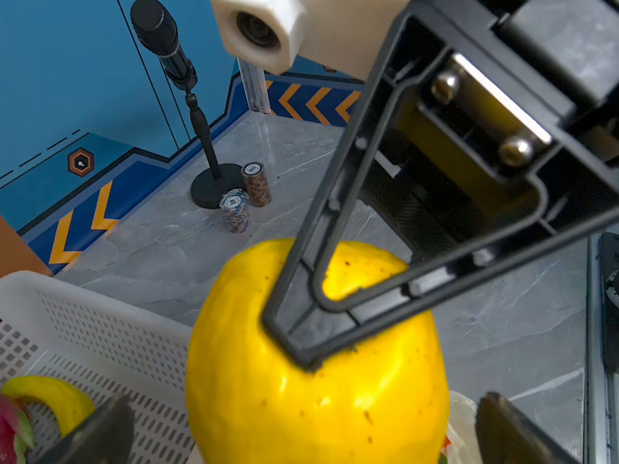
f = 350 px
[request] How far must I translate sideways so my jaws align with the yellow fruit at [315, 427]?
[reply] right 0.3 centimeters
